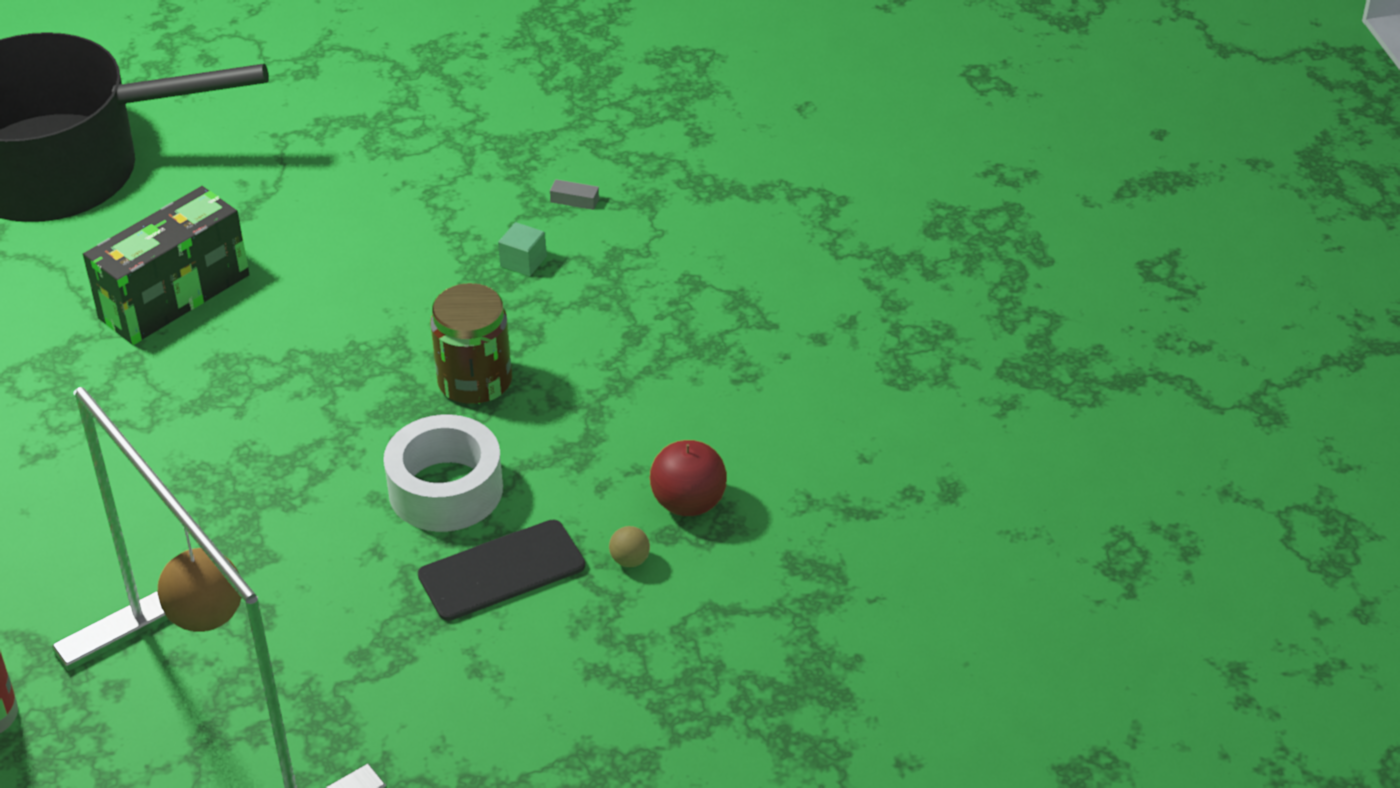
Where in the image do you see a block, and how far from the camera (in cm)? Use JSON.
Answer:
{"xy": [522, 249], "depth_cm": 255.9}

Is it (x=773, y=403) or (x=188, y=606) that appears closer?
(x=188, y=606)

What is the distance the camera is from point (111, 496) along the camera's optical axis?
211.5 cm

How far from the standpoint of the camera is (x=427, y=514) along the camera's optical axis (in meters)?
2.299

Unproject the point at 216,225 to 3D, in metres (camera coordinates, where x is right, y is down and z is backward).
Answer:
(-0.503, -0.175, -2.512)

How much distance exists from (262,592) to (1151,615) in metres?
0.828

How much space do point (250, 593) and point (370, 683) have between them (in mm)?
341

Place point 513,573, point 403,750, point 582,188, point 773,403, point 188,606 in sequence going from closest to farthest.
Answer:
point 188,606 < point 403,750 < point 513,573 < point 773,403 < point 582,188

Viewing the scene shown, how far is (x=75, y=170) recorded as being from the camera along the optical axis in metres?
2.626

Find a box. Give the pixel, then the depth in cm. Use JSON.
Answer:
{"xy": [166, 264], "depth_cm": 248.6}

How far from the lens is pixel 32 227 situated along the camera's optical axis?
8.690ft

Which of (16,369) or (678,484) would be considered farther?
(16,369)

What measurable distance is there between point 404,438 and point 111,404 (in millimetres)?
330

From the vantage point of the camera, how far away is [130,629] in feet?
7.258

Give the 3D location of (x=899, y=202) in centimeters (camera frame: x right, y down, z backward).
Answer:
(22.1, -21.2, -266.6)

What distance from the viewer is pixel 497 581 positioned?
2256mm

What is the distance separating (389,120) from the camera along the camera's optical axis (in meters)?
2.782

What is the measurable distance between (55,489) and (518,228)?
560 millimetres

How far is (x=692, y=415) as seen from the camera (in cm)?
242.6
